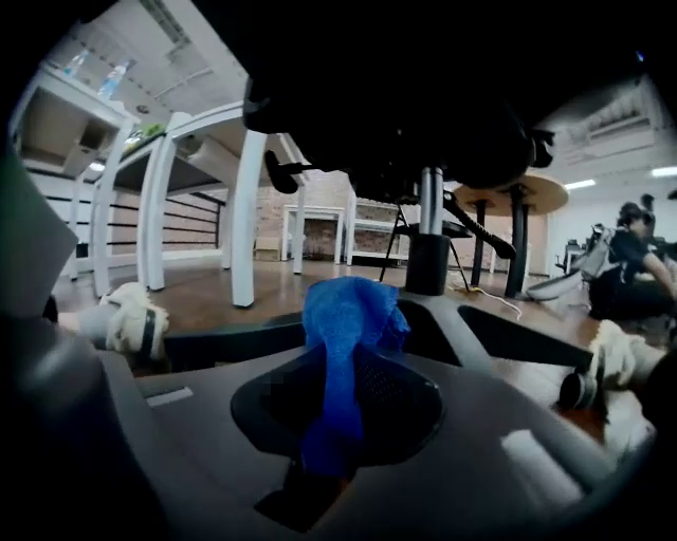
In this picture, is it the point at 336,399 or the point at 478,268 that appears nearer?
the point at 336,399

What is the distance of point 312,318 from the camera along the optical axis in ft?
0.35

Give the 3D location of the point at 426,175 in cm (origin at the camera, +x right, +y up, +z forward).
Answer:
(10.9, 11.5, 17.3)

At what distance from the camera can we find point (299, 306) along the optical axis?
55.7cm

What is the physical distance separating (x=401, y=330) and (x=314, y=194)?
2886mm

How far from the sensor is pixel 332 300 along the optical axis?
10.1cm

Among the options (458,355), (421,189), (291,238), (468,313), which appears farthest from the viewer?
(291,238)

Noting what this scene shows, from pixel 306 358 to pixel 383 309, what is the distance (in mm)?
60

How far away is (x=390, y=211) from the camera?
268.3cm

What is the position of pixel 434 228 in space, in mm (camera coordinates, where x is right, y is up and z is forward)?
(110, 44, 171)

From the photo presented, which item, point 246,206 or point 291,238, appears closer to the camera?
point 246,206

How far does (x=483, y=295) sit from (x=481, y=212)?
0.76 meters

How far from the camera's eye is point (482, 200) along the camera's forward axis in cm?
99.3

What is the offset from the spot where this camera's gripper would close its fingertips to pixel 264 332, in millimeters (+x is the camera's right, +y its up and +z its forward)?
(-70, -15, 41)

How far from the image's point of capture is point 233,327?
155mm

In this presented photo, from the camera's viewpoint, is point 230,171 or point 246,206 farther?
point 230,171

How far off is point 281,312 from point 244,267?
187 millimetres

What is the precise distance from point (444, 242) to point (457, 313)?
80mm

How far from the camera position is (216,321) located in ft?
1.20

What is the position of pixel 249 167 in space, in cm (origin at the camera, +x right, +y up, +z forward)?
(-29.4, 31.6, 42.3)

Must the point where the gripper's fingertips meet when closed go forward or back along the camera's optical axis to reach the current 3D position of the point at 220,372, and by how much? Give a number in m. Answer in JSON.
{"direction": "back", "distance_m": 0.060}

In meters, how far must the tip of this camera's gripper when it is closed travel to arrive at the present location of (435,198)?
0.19

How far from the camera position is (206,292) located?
1.897 feet

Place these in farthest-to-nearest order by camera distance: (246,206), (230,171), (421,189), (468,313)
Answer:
(230,171) → (246,206) → (421,189) → (468,313)

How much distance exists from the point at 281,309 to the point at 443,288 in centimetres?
49.0

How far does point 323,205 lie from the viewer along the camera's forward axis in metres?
2.66

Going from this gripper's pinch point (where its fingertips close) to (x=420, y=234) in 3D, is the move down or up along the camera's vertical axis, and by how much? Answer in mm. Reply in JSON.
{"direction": "up", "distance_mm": 90}
